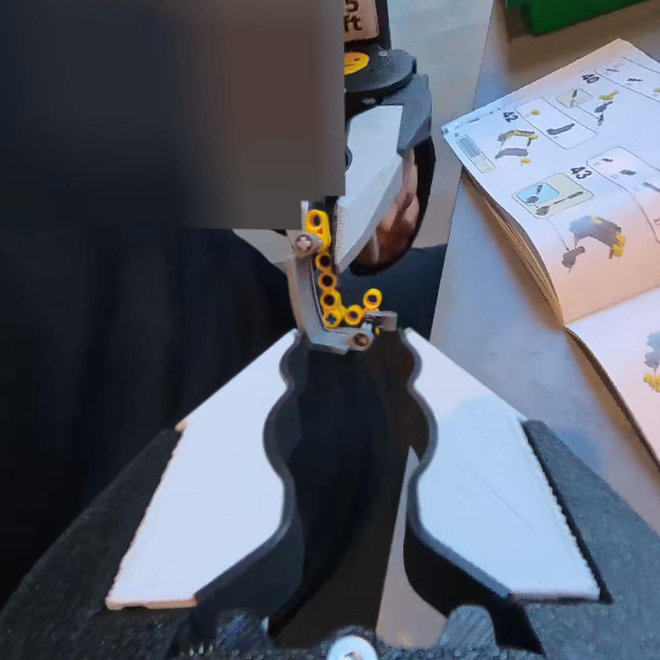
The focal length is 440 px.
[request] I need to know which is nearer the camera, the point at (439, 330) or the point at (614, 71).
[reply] the point at (439, 330)
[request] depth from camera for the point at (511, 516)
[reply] approximately 2.7 inches
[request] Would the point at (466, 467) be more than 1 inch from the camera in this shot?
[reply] yes
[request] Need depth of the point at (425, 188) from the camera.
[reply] approximately 11.6 inches
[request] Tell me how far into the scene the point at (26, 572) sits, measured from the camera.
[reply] approximately 7.4 inches
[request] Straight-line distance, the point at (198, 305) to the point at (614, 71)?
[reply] approximately 11.7 inches
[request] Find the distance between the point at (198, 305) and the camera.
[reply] approximately 10.3 inches
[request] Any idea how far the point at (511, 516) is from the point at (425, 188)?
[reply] approximately 10.1 inches
